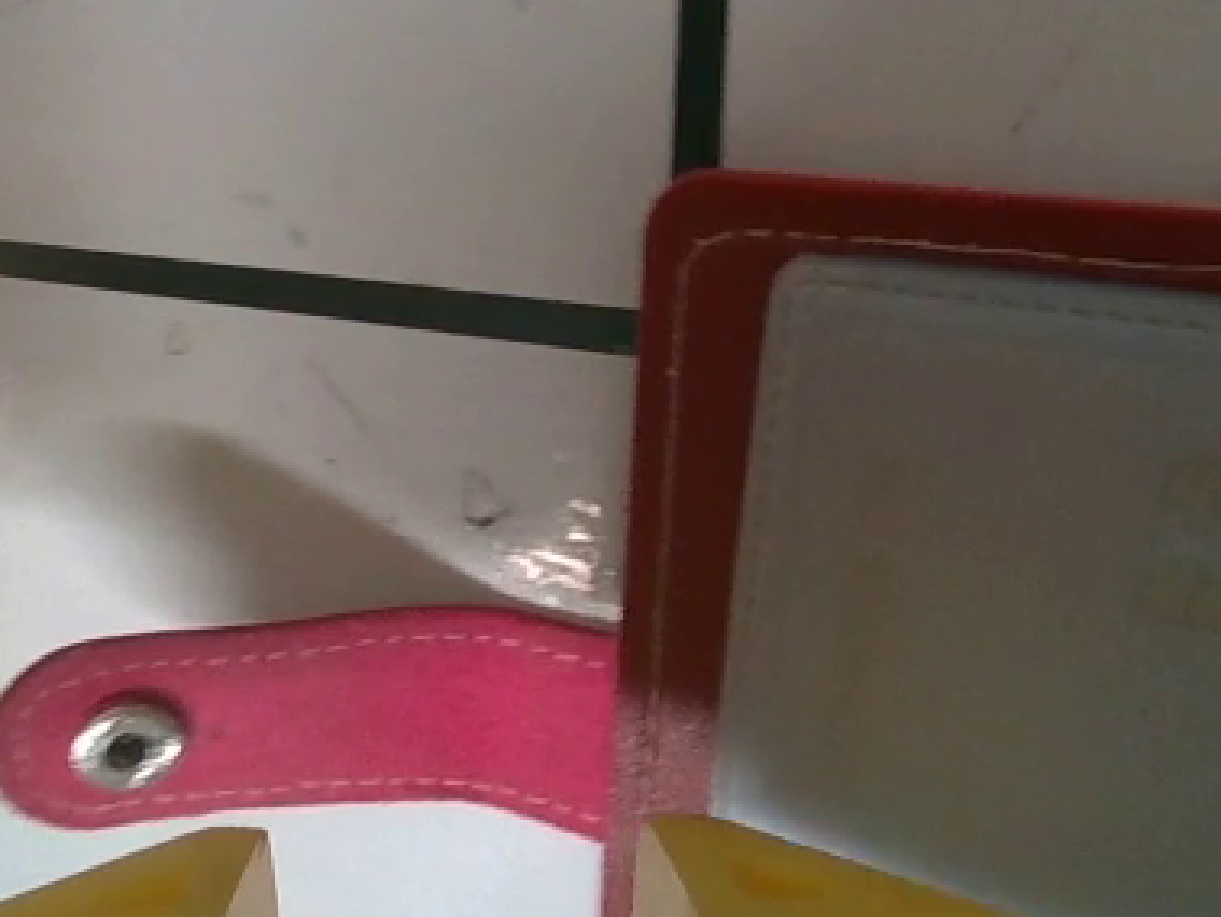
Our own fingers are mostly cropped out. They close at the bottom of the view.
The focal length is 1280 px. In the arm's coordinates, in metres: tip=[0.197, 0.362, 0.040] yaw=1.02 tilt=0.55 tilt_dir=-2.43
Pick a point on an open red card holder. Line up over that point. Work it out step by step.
Open red card holder: at (689, 443)
Spot straight below the gripper: (594, 729)
Error right in the image ≈ 0.008 m
Error up in the image ≈ 0.029 m
Image right, in the arm's axes = (cos(yaw), sin(yaw)) = (cos(1.02), sin(1.02)) = (0.523, 0.852)
Image up, in the arm's axes = (-sin(yaw), cos(yaw)) = (-0.852, 0.523)
Move = error right × image right + error up × image up = 0.008 × (0.523, 0.852) + 0.029 × (-0.852, 0.523) = (-0.021, 0.022) m
Target = tip + move = (0.197, 0.362) + (-0.021, 0.022) = (0.176, 0.384) m
Length of the move = √((-0.021)² + 0.022²) = 0.030 m
Already lined up (within 0.02 m)? 0.030 ≥ 0.02, so no
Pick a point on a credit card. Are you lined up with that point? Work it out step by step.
Credit card: at (1074, 605)
Spot straight below the gripper: (594, 729)
Error right in the image ≈ 0.036 m
Error up in the image ≈ 0.022 m
Image right, in the arm's axes = (cos(yaw), sin(yaw)) = (cos(1.02), sin(1.02)) = (0.523, 0.852)
Image up, in the arm's axes = (-sin(yaw), cos(yaw)) = (-0.852, 0.523)
Move = error right × image right + error up × image up = 0.036 × (0.523, 0.852) + 0.022 × (-0.852, 0.523) = (0.000, 0.042) m
Target = tip + move = (0.197, 0.362) + (0.000, 0.042) = (0.197, 0.404) m
Length of the move = √(0.000² + 0.042²) = 0.042 m
Lined up (within 0.02 m)? 0.042 ≥ 0.02, so no
